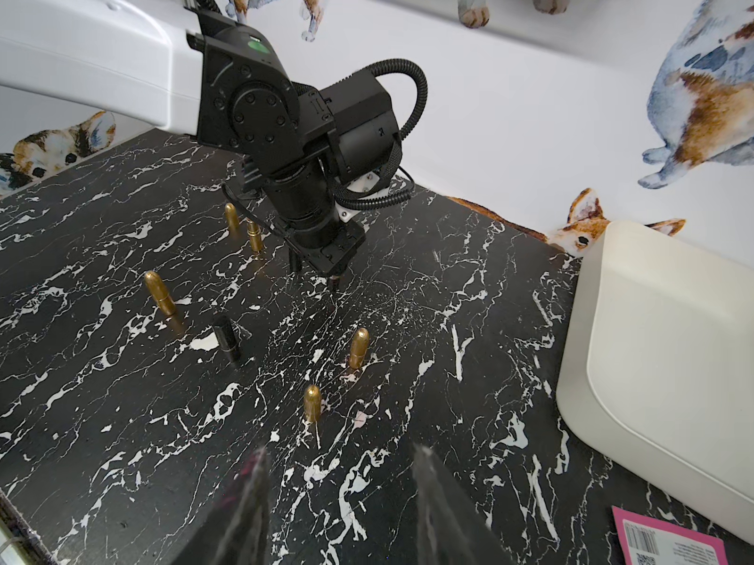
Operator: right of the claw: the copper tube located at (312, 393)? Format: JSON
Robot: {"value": false}
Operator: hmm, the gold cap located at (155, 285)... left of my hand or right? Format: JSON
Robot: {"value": "left"}
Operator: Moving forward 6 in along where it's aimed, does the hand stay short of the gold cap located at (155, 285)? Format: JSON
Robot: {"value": true}
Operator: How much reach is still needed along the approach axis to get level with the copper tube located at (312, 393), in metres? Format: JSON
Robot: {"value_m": 0.172}
